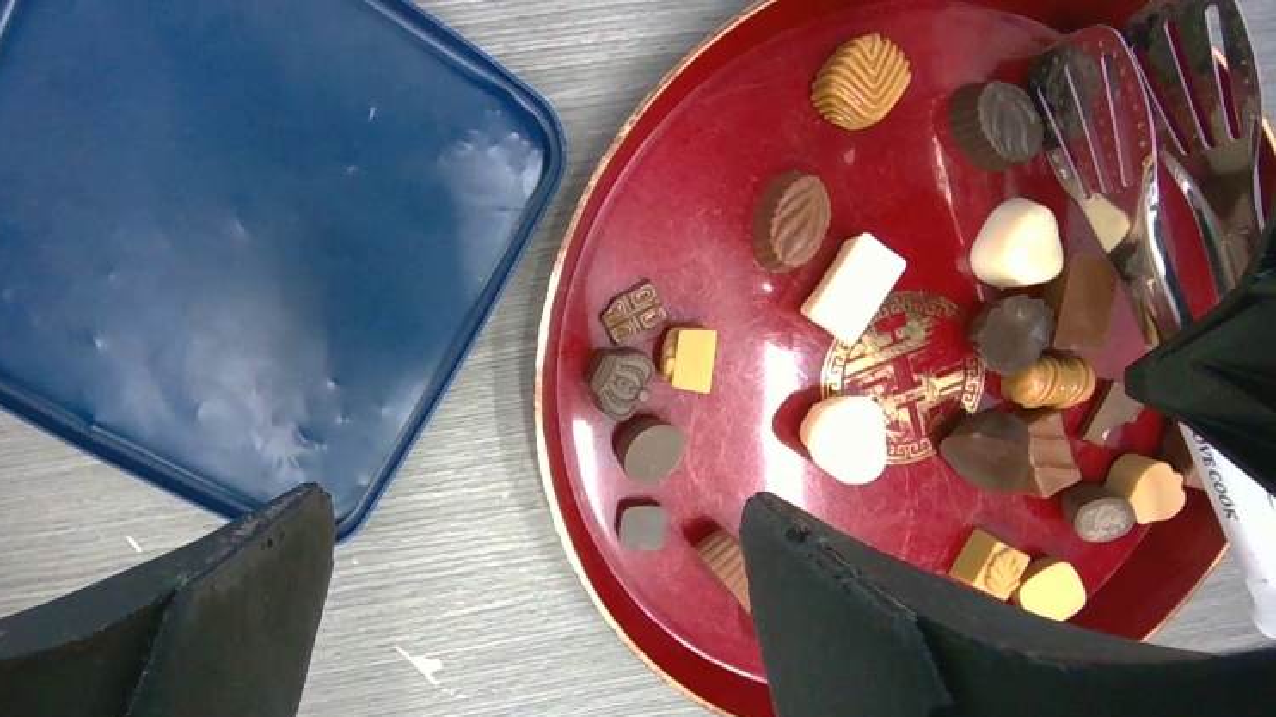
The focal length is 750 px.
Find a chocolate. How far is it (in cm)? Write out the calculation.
Pixel: (1010, 330)
Endpoints: (980, 354), (1048, 310)
Size in pixels = √((1048 − 980)² + (354 − 310)²) = 81 px
True size ≈ 2.9 cm
Depth = focal length × true size ÷ size in pixels = 750 × 2.9 ÷ 81 = 26.9 cm
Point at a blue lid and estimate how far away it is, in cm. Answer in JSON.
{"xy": [220, 193], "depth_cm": 25.8}
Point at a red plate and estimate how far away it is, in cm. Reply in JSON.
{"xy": [726, 128], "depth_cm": 27.1}
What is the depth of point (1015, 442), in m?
0.28
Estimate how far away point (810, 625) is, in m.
0.11
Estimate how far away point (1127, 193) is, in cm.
25.6
